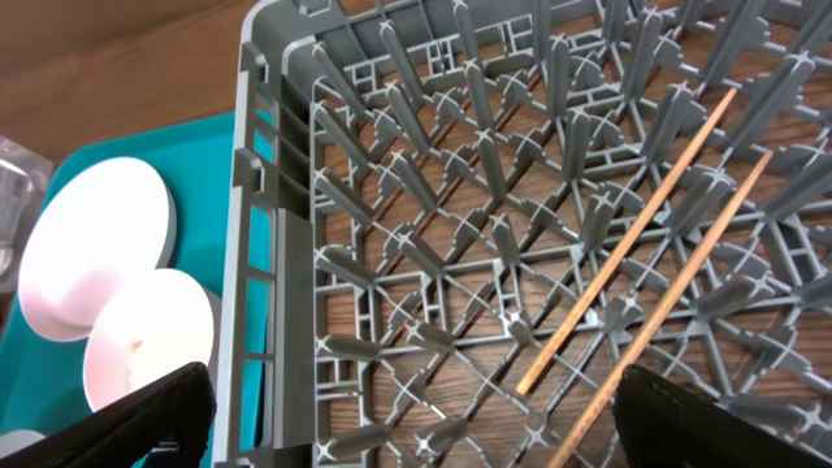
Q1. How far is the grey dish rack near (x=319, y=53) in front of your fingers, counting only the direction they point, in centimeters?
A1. 26.1cm

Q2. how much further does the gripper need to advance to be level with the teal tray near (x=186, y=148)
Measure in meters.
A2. 0.367m

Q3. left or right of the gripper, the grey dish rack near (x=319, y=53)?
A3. left

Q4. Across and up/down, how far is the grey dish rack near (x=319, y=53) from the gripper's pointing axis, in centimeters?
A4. left by 7.0cm, then up by 6.2cm

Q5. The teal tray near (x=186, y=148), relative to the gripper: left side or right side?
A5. left

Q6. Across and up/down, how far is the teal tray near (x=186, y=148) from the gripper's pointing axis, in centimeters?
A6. left by 24.1cm, then down by 3.2cm

